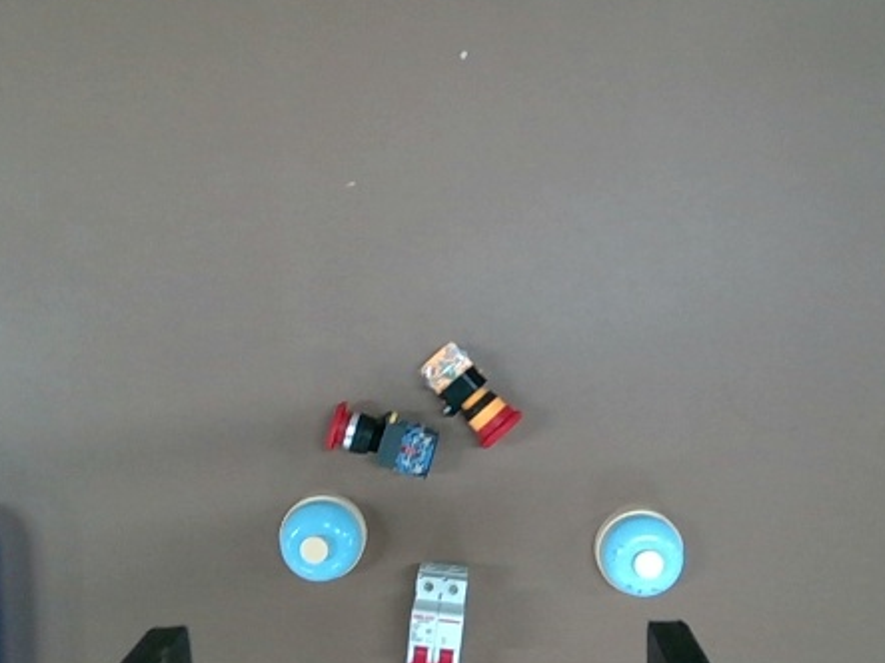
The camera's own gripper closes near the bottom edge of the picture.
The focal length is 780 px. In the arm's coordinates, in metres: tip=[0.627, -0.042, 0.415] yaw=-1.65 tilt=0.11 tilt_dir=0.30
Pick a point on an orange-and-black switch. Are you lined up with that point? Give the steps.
Orange-and-black switch: pixel (466, 392)
Spot straight below the gripper: (473, 428)
Gap right in the picture: about -0.004 m
Gap up in the picture: about 0.029 m
Picture right, in the arm's axes = (cos(yaw), sin(yaw)) = (cos(-1.65), sin(-1.65)) = (-0.079, -0.997)
Picture up, in the arm's axes = (-sin(yaw), cos(yaw)) = (0.997, -0.079)
Move = gap right * picture right + gap up * picture up = -0.004 * (-0.079, -0.997) + 0.029 * (0.997, -0.079) = (0.029, 0.002) m
New position = tip + move = (0.627, -0.042) + (0.029, 0.002) = (0.656, -0.040) m
Distance to move = sqrt(0.029^2 + 0.002^2) = 0.029 m
Lined up (within 0.02 m)? 0.029 >= 0.02, so no
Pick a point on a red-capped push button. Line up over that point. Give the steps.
Red-capped push button: pixel (378, 438)
Spot straight below the gripper: (473, 428)
Gap right in the picture: about -0.068 m
Gap up in the picture: about -0.003 m
Picture right, in the arm's axes = (cos(yaw), sin(yaw)) = (cos(-1.65), sin(-1.65)) = (-0.079, -0.997)
Picture up, in the arm's axes = (-sin(yaw), cos(yaw)) = (0.997, -0.079)
Move = gap right * picture right + gap up * picture up = -0.068 * (-0.079, -0.997) + (-0.003) * (0.997, -0.079) = (0.002, 0.068) m
New position = tip + move = (0.627, -0.042) + (0.002, 0.068) = (0.629, 0.026) m
Distance to move = sqrt(0.002^2 + 0.068^2) = 0.068 m
Lined up before the move (within 0.02 m)? 0.068 >= 0.02, so no
